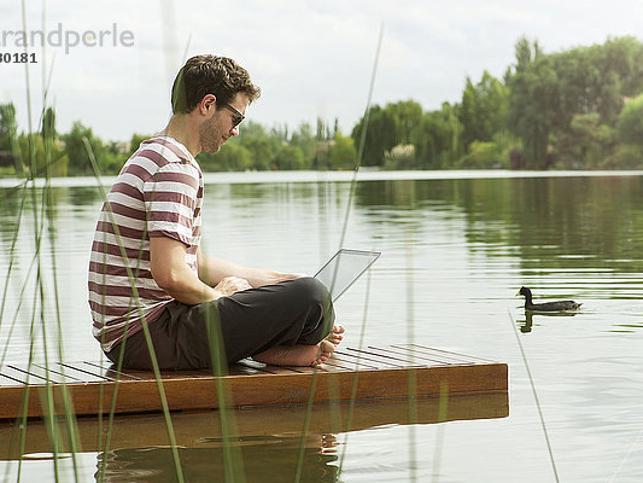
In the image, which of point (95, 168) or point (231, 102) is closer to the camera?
point (95, 168)

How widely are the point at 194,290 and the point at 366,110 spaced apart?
2.51 meters

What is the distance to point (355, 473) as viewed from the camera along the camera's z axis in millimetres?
3635

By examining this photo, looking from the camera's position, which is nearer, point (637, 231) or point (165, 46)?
point (165, 46)

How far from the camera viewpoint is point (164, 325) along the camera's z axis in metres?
4.52

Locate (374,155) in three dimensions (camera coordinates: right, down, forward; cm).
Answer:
(13, -21, 269)

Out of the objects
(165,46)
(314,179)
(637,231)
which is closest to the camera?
(165,46)

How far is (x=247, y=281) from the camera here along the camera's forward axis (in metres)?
4.98

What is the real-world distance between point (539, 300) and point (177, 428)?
451cm

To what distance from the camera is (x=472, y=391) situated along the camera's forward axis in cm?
487

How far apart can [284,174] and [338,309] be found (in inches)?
2622

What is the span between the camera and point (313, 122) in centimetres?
214

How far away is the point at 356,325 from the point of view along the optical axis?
7.25 m

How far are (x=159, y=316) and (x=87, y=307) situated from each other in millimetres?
3962

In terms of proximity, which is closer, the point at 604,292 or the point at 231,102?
the point at 231,102

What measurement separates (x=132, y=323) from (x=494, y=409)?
4.94ft

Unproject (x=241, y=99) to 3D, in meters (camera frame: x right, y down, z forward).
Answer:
(-0.32, -0.58, 4.56)

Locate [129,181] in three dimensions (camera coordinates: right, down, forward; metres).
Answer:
(-0.75, -0.23, 4.37)

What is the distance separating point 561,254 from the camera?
1254 cm

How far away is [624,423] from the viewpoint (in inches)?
169

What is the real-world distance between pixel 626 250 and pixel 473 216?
781 cm

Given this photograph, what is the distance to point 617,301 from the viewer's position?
26.7 ft

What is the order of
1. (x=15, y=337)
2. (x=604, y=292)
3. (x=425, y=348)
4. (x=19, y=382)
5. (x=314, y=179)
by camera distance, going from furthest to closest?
(x=314, y=179)
(x=604, y=292)
(x=15, y=337)
(x=425, y=348)
(x=19, y=382)
